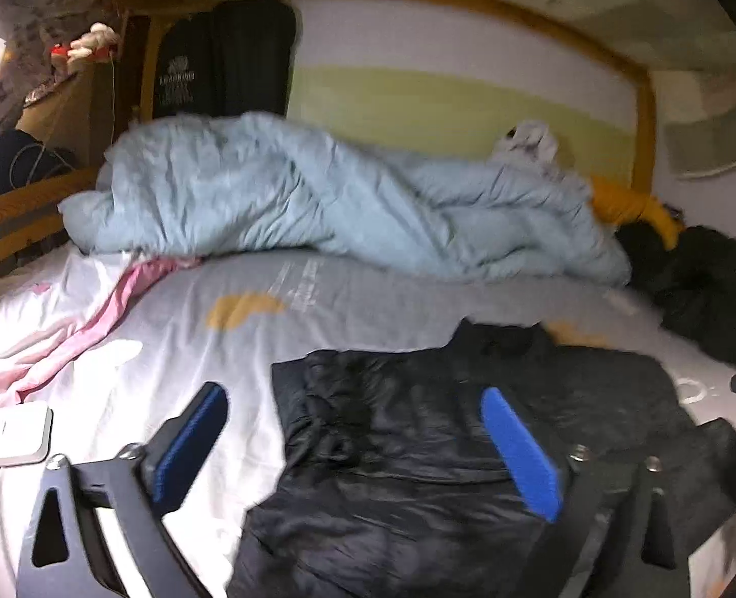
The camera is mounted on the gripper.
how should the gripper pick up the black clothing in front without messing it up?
pinch an edge gently and lift slowly
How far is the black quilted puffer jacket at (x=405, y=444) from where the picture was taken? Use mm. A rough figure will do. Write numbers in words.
Two hundred forty-one millimetres
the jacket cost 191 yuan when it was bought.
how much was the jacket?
191 yuan
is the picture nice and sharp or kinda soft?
it's a bit soft and grainy, especially toward the back.
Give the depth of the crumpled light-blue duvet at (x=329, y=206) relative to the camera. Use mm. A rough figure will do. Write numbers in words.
Six hundred forty-six millimetres
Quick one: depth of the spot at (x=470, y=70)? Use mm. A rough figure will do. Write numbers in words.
Eight hundred twelve millimetres
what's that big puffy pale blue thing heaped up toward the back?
it's a crumpled duvet.
